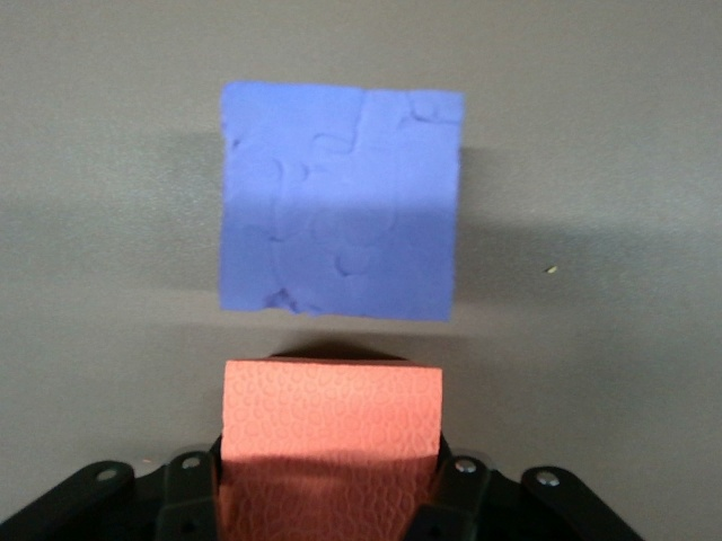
need distance the purple cube at column 341, row 201 to pixel column 300, row 105

2.6 cm

need distance pixel column 354, row 409 to pixel column 403, row 50

13.1 cm

need distance pixel column 59, row 212 to pixel column 297, row 460

13.8 cm

need distance pixel column 527, row 416 to pixel column 562, row 188

9.4 cm

Does pixel column 562, row 188 or the purple cube at column 341, row 201 sit farther from the camera?

pixel column 562, row 188

Please tell me the depth of pixel column 297, row 460 as seen from the camera.

11.3 cm

Pixel column 300, row 105 or pixel column 59, row 212, farther from camera?

pixel column 59, row 212

